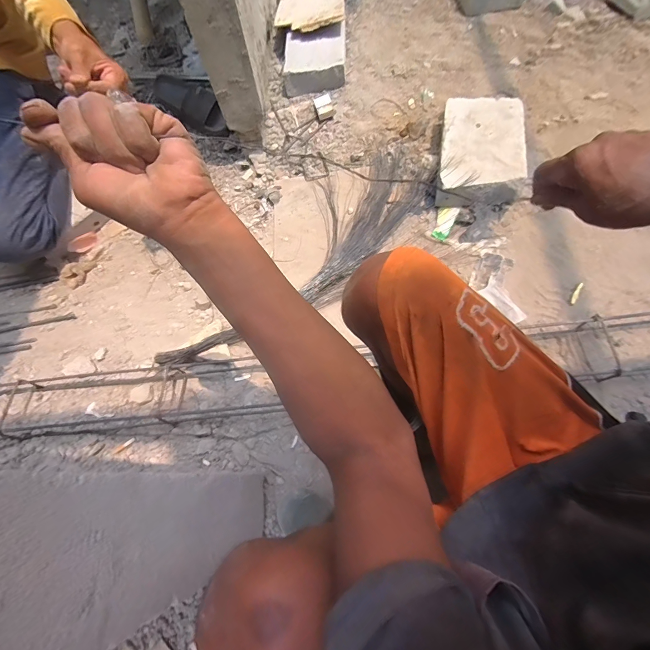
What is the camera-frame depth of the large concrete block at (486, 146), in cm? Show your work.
Opposite edges: (481, 97), (481, 203)
True size parallel to the image plane ≈ 28.3 cm
Size in pixels = 203 - 97 = 106 px
Focal length ≈ 330 px
Distance from the camera = focal length * true size / size in pixels = 330 * 28.3 / 106 = 88.1 cm
